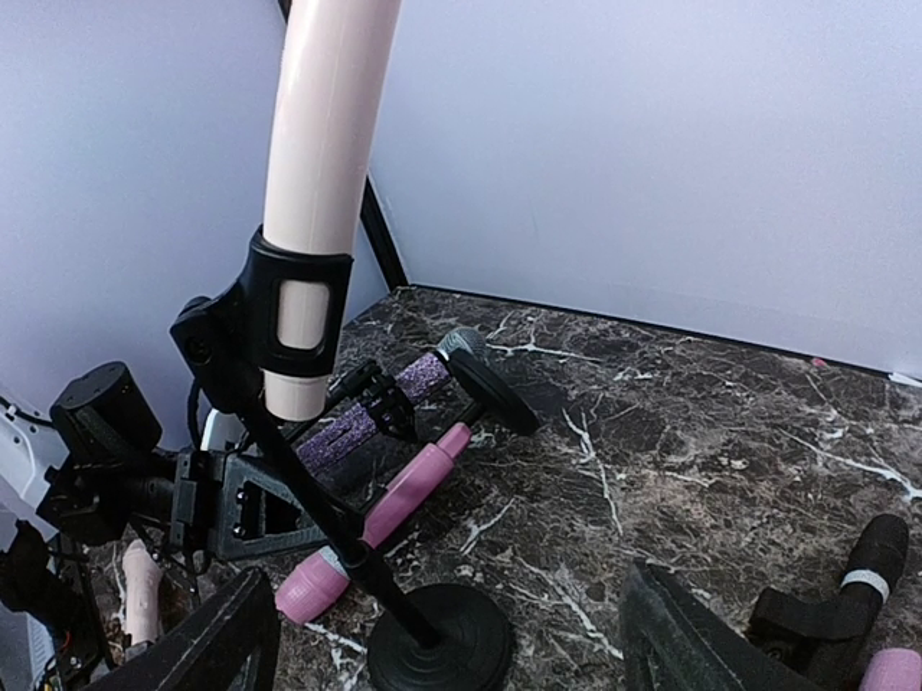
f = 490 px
**Which is closer to the hand's fingertips, the pale microphone @ [337, 39] or the pink microphone @ [319, 582]?**
the pale microphone

